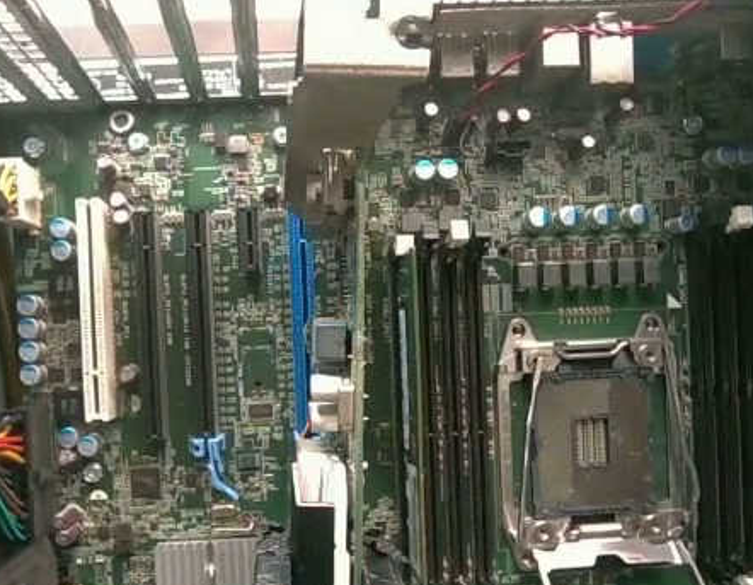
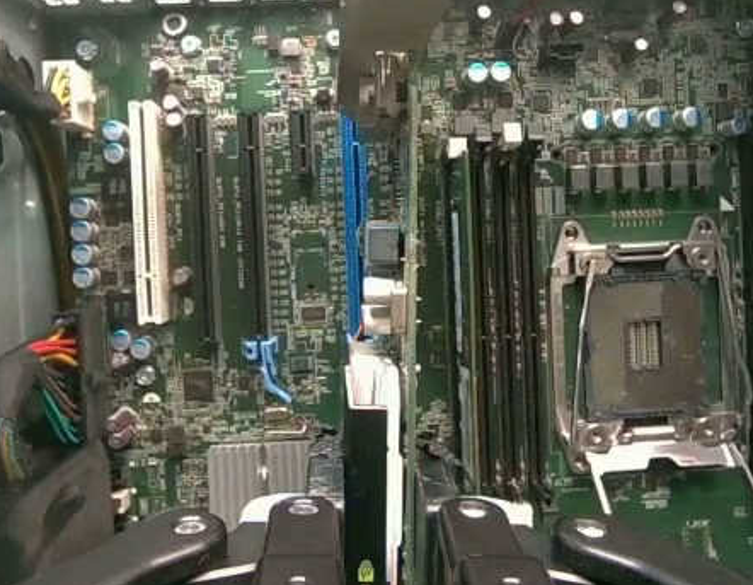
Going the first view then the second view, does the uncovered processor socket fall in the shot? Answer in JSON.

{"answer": "no"}

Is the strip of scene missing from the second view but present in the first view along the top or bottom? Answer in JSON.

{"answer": "top"}

